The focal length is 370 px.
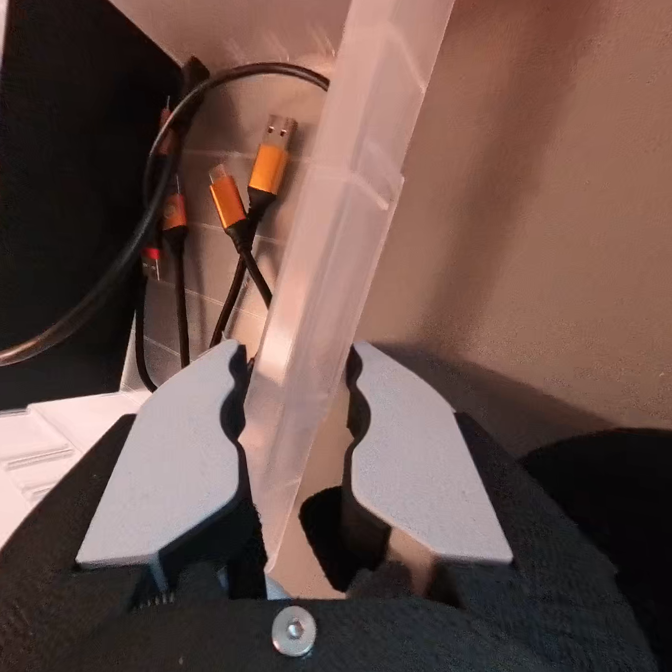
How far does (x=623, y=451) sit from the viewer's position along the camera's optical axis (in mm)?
102

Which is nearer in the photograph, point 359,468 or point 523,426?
point 359,468

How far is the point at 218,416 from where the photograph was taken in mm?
87

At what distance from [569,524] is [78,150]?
211 mm

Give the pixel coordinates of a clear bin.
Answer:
(339,265)

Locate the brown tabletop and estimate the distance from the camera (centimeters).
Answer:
(575, 217), 12.1 centimeters

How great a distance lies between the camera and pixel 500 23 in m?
0.135

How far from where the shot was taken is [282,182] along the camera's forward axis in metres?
0.168

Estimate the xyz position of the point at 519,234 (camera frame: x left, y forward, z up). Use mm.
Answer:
(-56, 127, 30)

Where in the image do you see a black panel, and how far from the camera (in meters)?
(64, 198), 0.160 meters

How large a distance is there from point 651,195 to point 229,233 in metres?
0.142

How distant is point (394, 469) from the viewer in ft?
0.251

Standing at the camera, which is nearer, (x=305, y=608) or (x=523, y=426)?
(x=305, y=608)

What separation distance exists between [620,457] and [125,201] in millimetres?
218

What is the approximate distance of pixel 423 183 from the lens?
14.3 centimetres

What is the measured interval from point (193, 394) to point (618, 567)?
0.115 m

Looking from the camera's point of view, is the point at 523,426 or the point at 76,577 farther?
the point at 523,426

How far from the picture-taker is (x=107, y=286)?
0.502 feet

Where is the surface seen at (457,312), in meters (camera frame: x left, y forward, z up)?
(-0.040, 0.134, 0.007)

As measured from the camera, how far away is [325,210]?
10.4 centimetres

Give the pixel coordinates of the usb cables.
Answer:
[252, 198]
